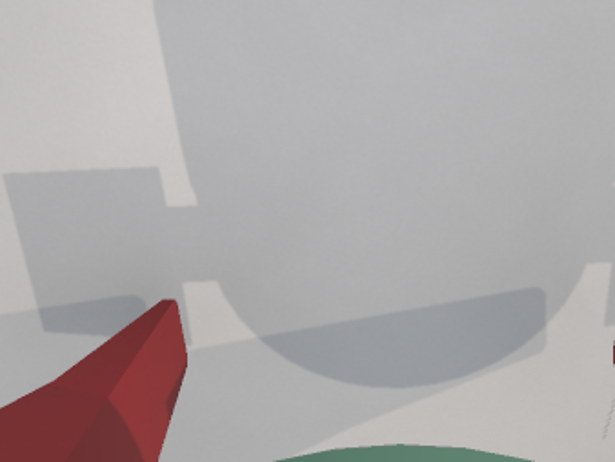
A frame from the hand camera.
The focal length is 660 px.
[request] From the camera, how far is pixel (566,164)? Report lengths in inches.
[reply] Roughly 4.4 inches.
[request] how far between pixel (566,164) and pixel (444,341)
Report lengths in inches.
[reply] That's roughly 1.7 inches.
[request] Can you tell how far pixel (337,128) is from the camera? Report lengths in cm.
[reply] Close to 11.3 centimeters.
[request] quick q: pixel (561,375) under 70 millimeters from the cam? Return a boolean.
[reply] false
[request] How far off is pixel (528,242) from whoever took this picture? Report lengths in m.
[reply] Looks like 0.121 meters.
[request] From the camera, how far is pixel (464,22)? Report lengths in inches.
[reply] It's about 4.1 inches away.
